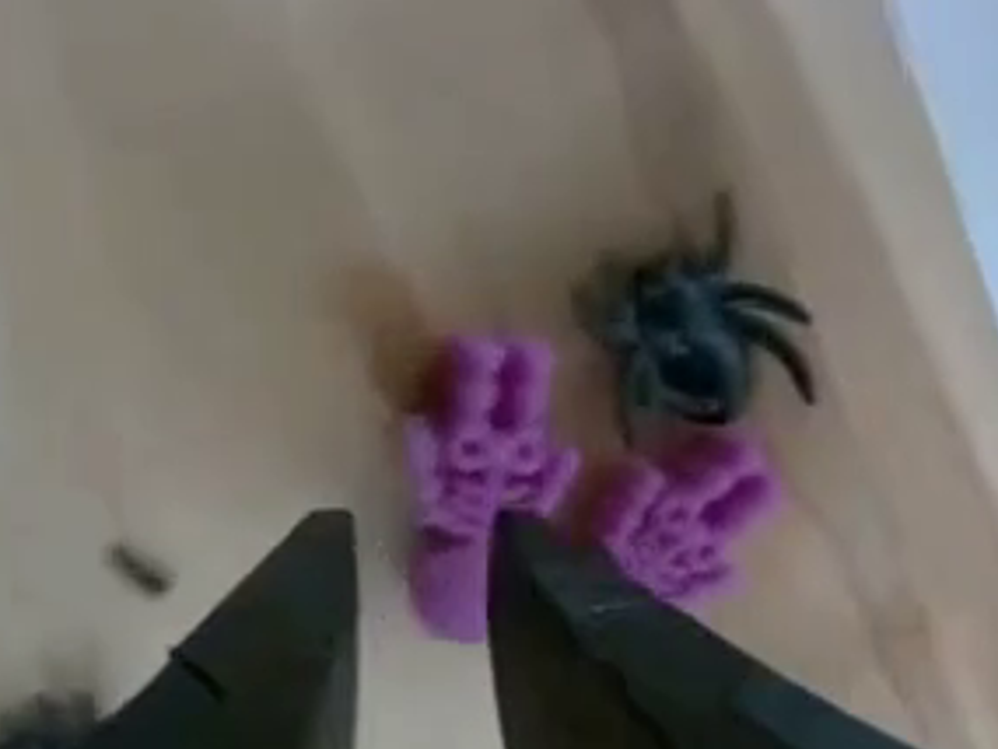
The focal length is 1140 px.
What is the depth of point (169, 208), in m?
0.125
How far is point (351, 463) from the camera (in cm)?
13.4
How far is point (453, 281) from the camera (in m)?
0.132
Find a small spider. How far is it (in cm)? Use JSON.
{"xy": [684, 323], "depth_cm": 13.5}
